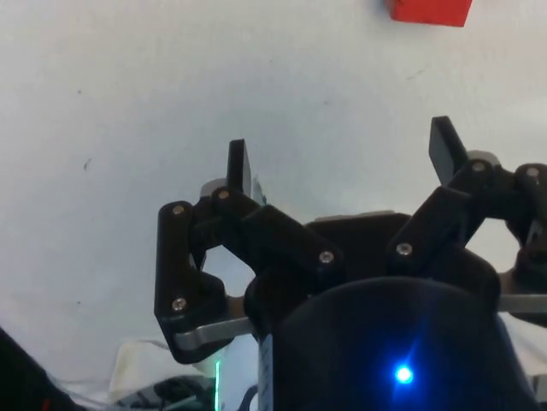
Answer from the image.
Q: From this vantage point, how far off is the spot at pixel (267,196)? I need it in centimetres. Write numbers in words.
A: Fifty centimetres
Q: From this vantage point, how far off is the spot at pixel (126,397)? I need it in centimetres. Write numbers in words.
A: Seventy-three centimetres
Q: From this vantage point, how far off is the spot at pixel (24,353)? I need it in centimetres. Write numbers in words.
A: Seventy centimetres
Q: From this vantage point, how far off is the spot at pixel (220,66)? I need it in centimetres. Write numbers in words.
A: Forty-one centimetres
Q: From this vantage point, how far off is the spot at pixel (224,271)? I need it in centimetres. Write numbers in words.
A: Fifty-eight centimetres
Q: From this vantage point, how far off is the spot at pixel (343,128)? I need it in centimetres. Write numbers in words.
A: Forty-five centimetres
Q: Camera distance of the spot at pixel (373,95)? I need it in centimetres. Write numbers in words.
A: Forty-three centimetres
